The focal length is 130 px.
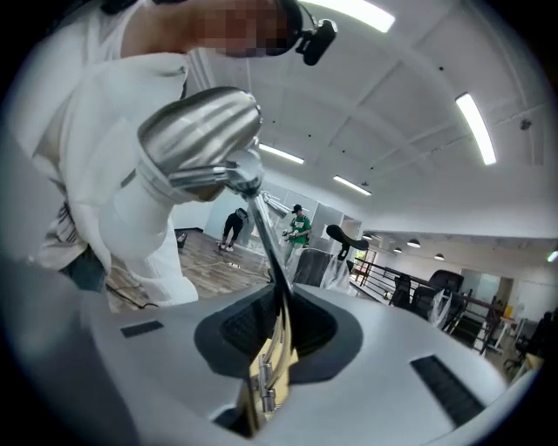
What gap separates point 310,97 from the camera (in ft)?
7.12

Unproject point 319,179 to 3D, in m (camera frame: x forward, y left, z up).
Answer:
(4.785, -1.487, 1.517)

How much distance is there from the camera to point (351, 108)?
2042mm

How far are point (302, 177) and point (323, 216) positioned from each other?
1638mm

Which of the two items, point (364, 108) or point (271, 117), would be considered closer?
point (364, 108)

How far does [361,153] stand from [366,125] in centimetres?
101.1

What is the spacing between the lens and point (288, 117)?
2871mm

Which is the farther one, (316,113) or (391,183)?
(391,183)

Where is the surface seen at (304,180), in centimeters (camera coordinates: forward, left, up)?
(473.2, -90.3, 144.7)

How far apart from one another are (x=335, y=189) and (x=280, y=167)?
2.24 meters

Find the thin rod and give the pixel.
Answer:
(266,236)

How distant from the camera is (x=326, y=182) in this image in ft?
15.72

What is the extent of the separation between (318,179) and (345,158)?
4.307 ft

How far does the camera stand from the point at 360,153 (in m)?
3.21

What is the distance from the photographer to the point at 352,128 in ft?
8.33

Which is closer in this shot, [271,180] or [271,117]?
[271,117]

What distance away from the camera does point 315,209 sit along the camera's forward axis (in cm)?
459.0

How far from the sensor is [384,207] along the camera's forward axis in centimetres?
372.9
